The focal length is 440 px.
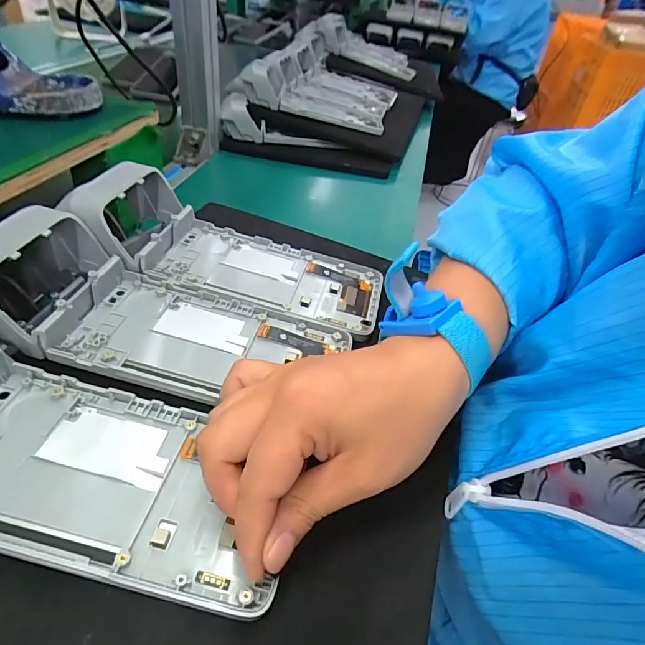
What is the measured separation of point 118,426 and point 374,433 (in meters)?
0.131

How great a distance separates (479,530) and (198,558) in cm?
12.4

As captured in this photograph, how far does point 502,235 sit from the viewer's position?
0.232 metres

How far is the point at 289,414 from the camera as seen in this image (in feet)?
0.516

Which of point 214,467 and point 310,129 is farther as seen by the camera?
point 310,129

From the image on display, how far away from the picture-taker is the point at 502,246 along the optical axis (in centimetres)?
22.8

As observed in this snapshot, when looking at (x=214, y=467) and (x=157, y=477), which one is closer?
(x=214, y=467)

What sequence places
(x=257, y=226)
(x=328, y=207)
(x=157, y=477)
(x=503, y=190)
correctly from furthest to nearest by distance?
1. (x=328, y=207)
2. (x=257, y=226)
3. (x=503, y=190)
4. (x=157, y=477)

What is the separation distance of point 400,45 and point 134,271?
5.143 feet

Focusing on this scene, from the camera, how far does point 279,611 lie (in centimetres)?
17.4

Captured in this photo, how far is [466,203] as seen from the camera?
26.9 cm

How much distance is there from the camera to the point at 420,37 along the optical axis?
4.841 ft

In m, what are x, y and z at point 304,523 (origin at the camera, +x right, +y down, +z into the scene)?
(-0.007, 0.079, 0.172)

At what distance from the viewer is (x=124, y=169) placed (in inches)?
12.60

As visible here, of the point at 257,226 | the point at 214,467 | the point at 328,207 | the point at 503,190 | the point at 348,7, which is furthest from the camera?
the point at 348,7

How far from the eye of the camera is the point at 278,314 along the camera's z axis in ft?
0.960

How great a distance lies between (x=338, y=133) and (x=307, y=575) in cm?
64.0

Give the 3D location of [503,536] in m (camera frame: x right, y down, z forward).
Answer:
(0.079, 0.093, 0.192)

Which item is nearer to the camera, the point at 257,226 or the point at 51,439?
the point at 51,439

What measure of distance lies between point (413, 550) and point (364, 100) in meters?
0.810

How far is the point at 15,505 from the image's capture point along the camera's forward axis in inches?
7.15

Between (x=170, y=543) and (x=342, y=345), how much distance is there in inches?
5.93

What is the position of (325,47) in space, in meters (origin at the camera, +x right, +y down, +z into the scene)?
(0.008, -0.635, 1.014)
